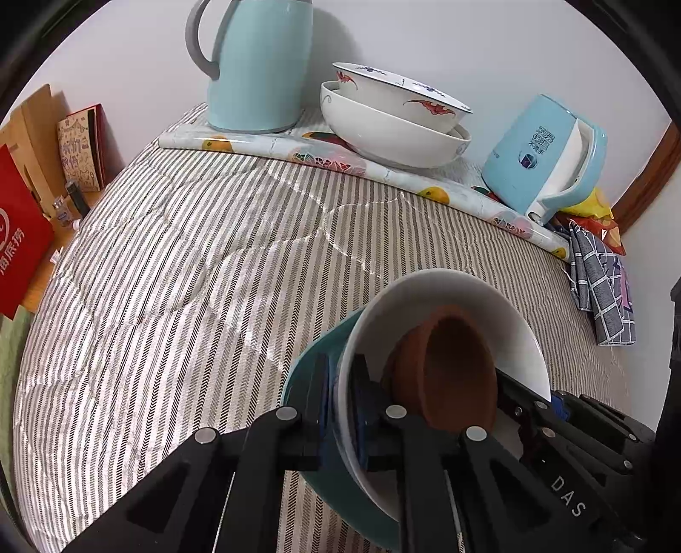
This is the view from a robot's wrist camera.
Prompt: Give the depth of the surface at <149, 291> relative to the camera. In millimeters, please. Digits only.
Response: 154

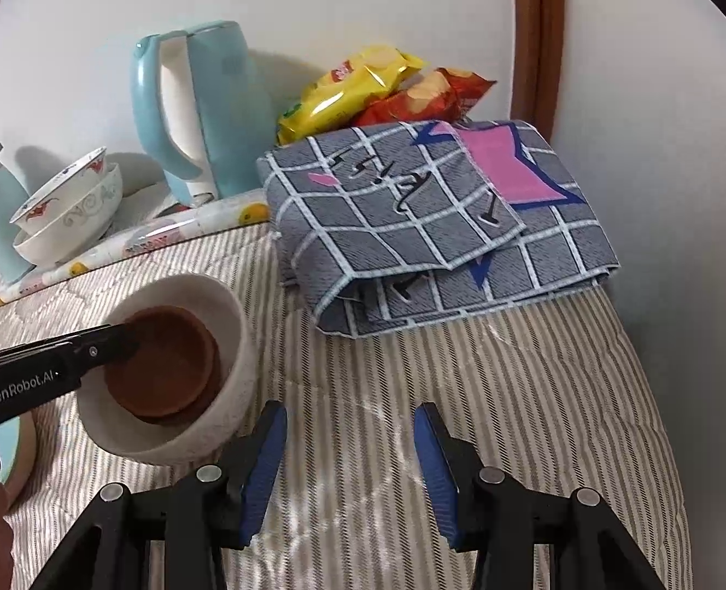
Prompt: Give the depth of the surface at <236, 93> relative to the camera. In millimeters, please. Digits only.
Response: 276

